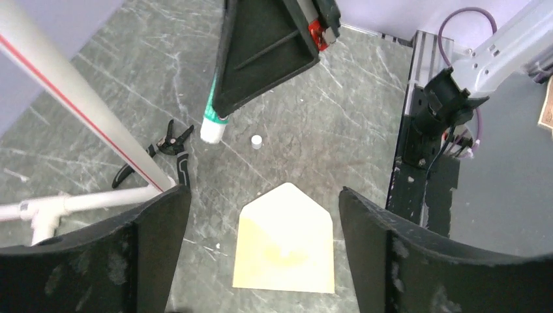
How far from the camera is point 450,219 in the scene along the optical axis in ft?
1.668

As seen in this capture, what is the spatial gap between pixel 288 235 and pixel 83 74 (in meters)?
0.536

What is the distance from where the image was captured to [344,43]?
0.681 m

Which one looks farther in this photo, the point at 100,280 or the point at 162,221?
the point at 162,221

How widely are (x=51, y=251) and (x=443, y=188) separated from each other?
0.599 m

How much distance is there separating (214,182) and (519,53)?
1.622 feet

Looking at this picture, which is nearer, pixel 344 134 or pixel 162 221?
pixel 162 221

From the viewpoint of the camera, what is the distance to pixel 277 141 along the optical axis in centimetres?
55.2

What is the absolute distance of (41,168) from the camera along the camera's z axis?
493mm

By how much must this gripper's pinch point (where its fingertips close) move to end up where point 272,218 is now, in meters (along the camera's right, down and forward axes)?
(0.000, 0.085, 0.335)

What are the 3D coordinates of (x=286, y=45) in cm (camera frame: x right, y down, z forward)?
(0.7, -7.4, 18.5)

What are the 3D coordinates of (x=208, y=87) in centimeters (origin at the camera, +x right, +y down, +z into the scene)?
(-14.2, -15.0, 59.4)

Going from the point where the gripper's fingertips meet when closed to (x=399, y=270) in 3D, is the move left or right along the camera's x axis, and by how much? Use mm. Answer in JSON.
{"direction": "right", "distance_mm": 40}

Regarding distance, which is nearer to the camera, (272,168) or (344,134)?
(272,168)

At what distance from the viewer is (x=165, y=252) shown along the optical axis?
0.113 metres

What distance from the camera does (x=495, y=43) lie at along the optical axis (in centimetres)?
39.8

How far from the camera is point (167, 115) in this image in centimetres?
55.8

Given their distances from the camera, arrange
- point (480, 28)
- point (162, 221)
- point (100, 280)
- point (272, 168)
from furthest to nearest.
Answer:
point (480, 28) → point (272, 168) → point (162, 221) → point (100, 280)

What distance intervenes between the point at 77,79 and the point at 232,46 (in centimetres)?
12.4

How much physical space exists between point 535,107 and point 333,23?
0.727 meters

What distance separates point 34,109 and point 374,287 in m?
0.685

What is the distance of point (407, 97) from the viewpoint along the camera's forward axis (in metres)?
0.623

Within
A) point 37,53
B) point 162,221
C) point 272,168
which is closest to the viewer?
point 162,221

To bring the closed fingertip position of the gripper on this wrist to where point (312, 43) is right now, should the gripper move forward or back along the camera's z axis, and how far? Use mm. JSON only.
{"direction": "forward", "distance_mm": 26}

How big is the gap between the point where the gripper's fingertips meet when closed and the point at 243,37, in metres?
0.099

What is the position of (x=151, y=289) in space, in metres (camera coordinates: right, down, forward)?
(-0.045, 0.047, 0.101)

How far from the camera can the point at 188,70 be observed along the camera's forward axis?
0.608m
